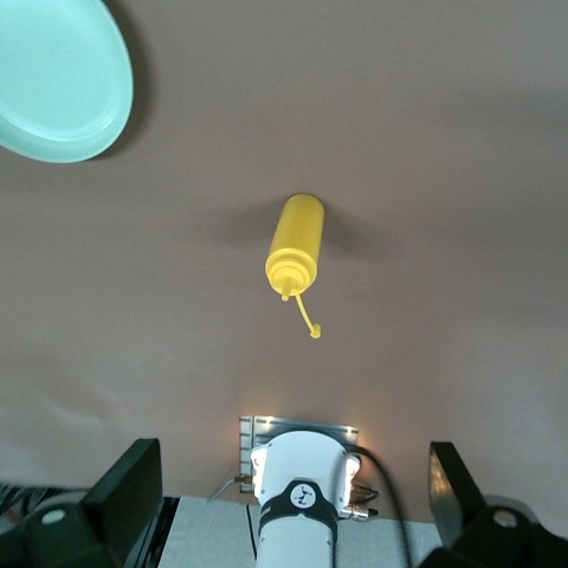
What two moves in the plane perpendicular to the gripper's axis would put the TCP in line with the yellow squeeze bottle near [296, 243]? left 18 millimeters; up 69 millimeters
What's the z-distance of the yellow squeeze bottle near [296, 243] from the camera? 428 millimeters
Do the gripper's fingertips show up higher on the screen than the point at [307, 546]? yes
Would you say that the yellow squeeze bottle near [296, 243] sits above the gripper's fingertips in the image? yes
